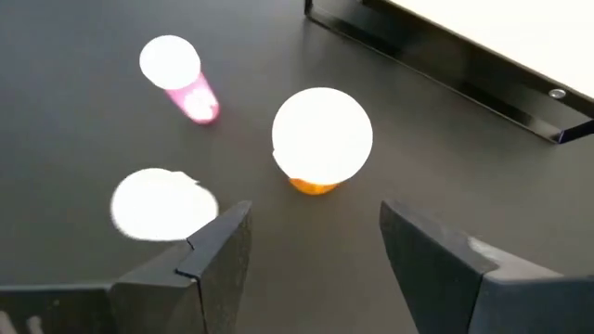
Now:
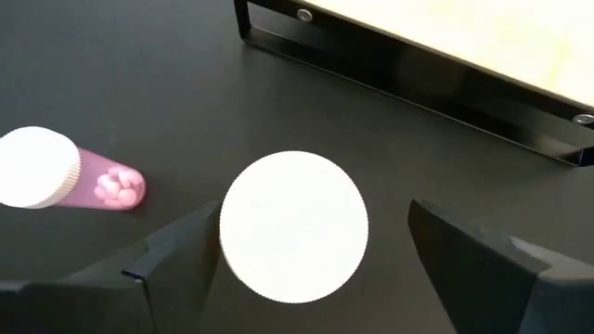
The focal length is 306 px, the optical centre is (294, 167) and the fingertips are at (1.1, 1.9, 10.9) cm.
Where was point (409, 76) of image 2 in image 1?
[429, 54]
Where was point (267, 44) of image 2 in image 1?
[324, 20]
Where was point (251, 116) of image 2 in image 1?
[303, 71]
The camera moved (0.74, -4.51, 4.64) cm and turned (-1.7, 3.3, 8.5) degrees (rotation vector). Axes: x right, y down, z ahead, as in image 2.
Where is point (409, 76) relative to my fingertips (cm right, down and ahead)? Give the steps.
Match in image 1: (429, 54)
Lens distortion: small
Without the rotation = (429, 54) rotated by (1.7, -3.3, -8.5) degrees = (392, 29)
Parallax in y = 29 − 76 = -47 px
Pixels from centre = 29 − 167 = -138 px
Depth = (focal length × move down − pixels from centre × move ahead) / parallax = (306 × (-4.51) − (-138) × 4.64) / (-47) = (-1380.06 − (-640.32)) / (-47) = -739.74 / (-47) = 15.7 cm
Right of the camera = (x − centre x) × depth / focal length = (409 − 294) × 15.7 / 306 = 5.9 cm
Down from the camera = (y − centre y) × depth / focal length = (76 − 167) × 15.7 / 306 = -4.7 cm
Offset = (right, down, depth) − fingertips = (5.9, -4.7, 15.7) − (1.1, 1.9, 10.9) = (4.8, -6.6, 4.8) cm
Between the fingers? no
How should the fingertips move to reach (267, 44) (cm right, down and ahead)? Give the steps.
Match in image 1: (324, 20)
Lens distortion: small
Without the rotation = (324, 20) rotated by (1.7, -3.3, -8.5) degrees = (284, 7)
Parallax in y = 7 − 44 = -37 px
Pixels from centre = 7 − 167 = -160 px
Depth = (focal length × move down − pixels from centre × move ahead) / parallax = (306 × (-4.51) − (-160) × 4.64) / (-37) = (-1380.06 − (-742.4)) / (-37) = -637.66 / (-37) = 17.2 cm
Right of the camera = (x − centre x) × depth / focal length = (267 − 294) × 17.2 / 306 = -1.5 cm
Down from the camera = (y − centre y) × depth / focal length = (44 − 167) × 17.2 / 306 = -6.9 cm
Offset = (right, down, depth) − fingertips = (-1.5, -6.9, 17.2) − (1.1, 1.9, 10.9) = (-2.6, -8.8, 6.3) cm
Between the fingers? no
